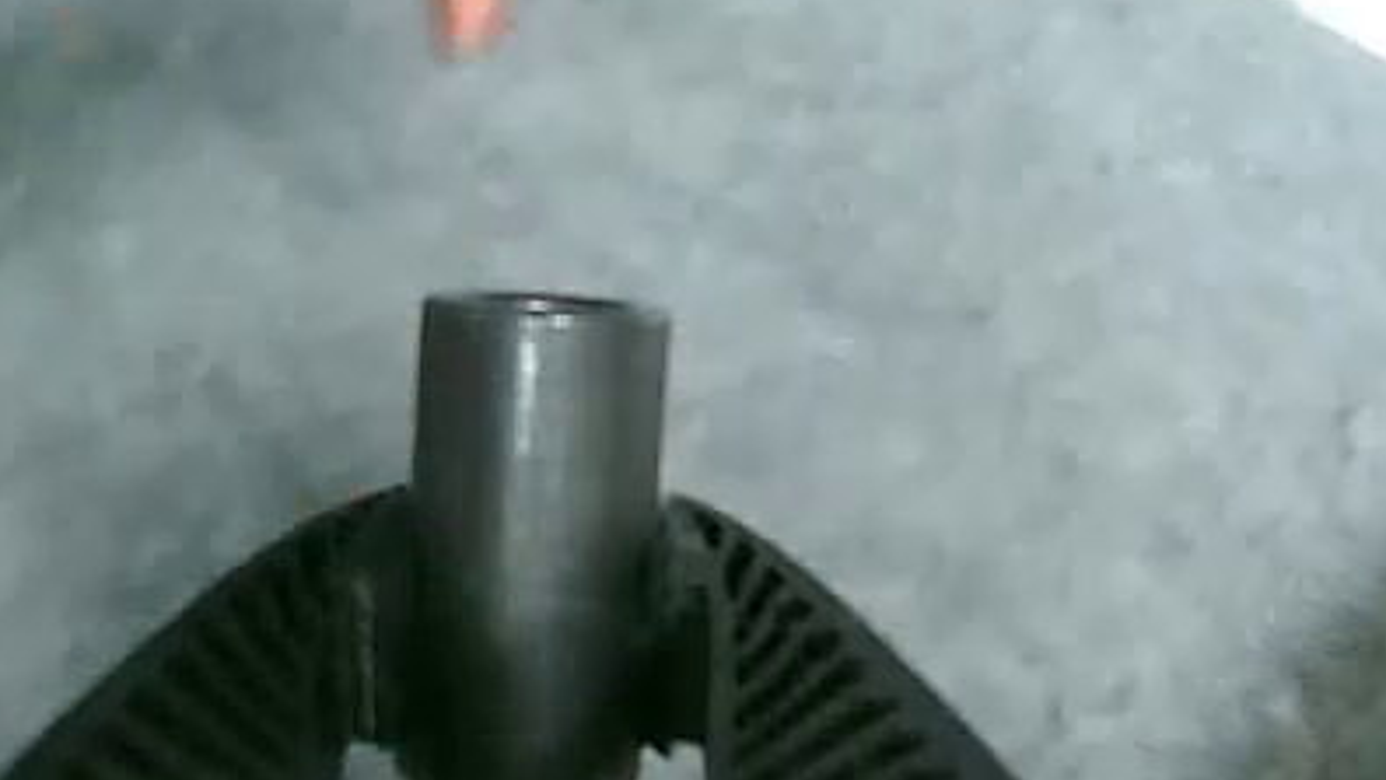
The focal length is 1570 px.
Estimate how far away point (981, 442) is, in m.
0.302
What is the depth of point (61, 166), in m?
0.305
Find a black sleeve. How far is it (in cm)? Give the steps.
Pixel: (537, 522)
Edge pixels: (415, 543), (663, 563)
Size in the image = sqrt((663 - 415)^2 + (563 - 543)^2) = 249 px
Real size ≈ 1.9 cm
Depth = focal length * real size / size in the image = 1570 * 1.9 / 249 = 12.0 cm
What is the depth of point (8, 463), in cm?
25.5
